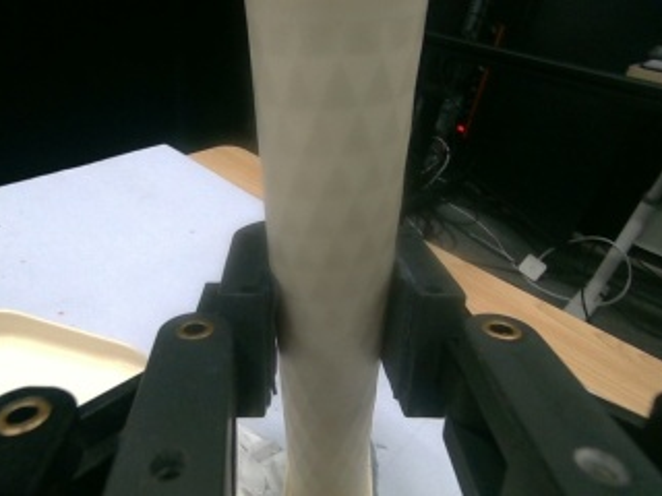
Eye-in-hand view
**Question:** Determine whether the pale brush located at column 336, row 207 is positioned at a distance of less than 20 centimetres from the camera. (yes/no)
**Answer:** yes

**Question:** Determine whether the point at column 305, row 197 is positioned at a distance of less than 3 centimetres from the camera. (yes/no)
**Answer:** no

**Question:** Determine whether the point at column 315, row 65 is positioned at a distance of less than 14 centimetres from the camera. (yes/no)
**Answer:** yes

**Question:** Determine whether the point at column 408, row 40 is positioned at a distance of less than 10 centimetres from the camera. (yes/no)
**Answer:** yes

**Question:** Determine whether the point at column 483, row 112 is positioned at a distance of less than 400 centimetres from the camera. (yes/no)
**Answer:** yes

